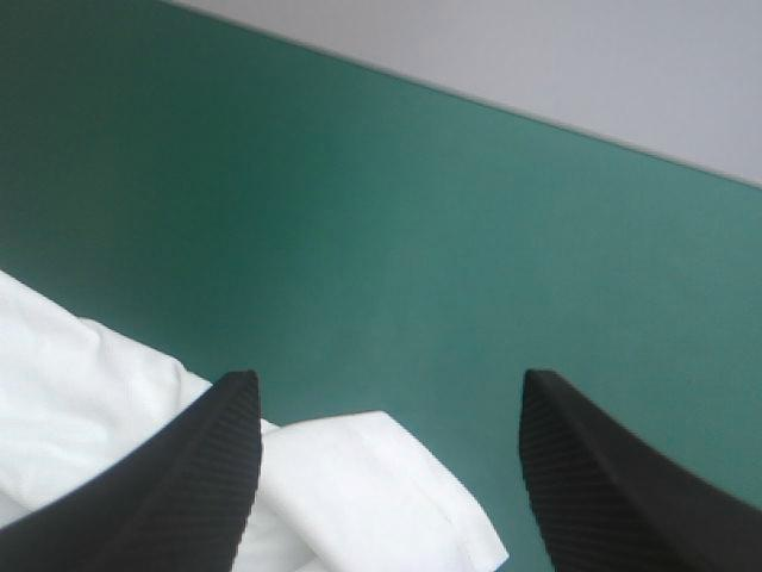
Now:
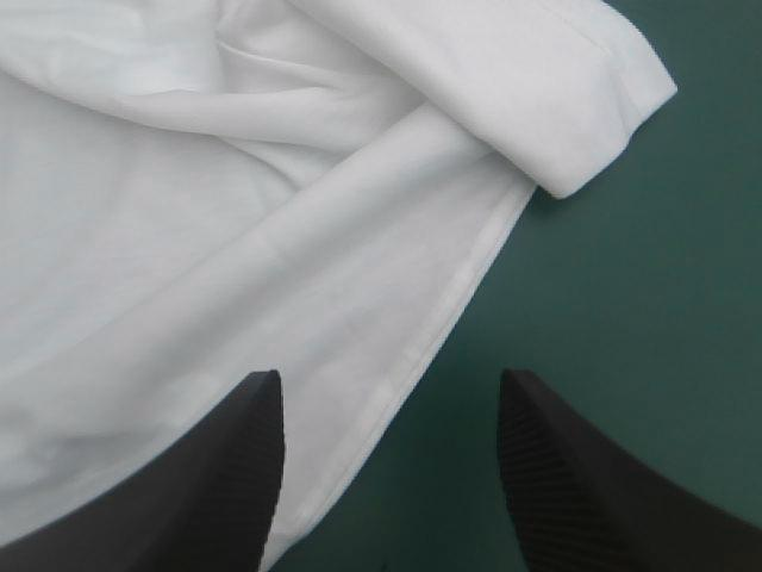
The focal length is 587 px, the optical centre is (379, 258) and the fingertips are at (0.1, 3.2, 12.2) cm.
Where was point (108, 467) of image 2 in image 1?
out of view
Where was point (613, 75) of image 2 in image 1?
[460, 547]
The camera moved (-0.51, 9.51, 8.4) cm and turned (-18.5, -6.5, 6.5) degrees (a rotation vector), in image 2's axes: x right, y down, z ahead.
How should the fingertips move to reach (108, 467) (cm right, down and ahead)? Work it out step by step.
Same point in image 1: out of view, so can't triangulate
Depth by eye ≈ 22.4 cm
Right of the camera ≈ -10.2 cm
Down from the camera ≈ 7.9 cm
From the fingertips = (right, down, depth) - fingertips = (-10.2, 7.9, 22.4) - (0.1, 3.2, 12.2) = (-10.3, 4.7, 10.2) cm
Would closing now pinch that exact spot? no
